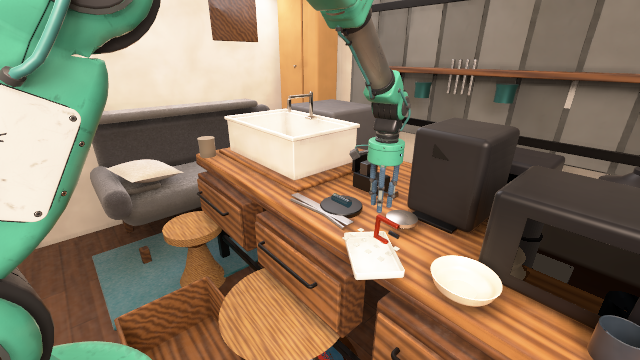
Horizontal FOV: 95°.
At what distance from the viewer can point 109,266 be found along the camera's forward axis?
7.145 feet

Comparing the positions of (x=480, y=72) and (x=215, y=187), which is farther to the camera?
(x=480, y=72)

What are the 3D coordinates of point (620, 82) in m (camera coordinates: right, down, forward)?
(1.602, -0.520, 1.578)

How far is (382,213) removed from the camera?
4.095 ft

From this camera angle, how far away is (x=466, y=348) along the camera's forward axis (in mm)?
769

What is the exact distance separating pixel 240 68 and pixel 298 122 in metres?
1.470

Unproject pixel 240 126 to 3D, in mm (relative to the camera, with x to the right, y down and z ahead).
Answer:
(-477, -321, 1775)

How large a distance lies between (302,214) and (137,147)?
195.5 cm

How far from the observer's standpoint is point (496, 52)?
1963mm

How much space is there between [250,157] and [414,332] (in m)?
1.297

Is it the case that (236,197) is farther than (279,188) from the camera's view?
Yes

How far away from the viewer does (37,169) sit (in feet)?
0.626

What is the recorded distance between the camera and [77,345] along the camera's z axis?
1.282ft

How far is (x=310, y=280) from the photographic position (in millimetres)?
1156

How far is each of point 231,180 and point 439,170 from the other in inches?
42.87

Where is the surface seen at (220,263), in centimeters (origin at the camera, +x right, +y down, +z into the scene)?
(-74.6, 62.6, 221.7)

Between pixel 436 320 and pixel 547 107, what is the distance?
1.709 meters

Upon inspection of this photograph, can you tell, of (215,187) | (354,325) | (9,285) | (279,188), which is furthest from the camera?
(215,187)

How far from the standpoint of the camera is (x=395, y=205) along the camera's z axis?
4.320ft

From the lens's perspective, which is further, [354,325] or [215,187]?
[215,187]

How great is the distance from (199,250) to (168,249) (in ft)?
1.997

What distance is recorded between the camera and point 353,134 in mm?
1689

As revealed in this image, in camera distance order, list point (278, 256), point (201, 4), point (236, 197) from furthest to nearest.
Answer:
point (201, 4), point (236, 197), point (278, 256)
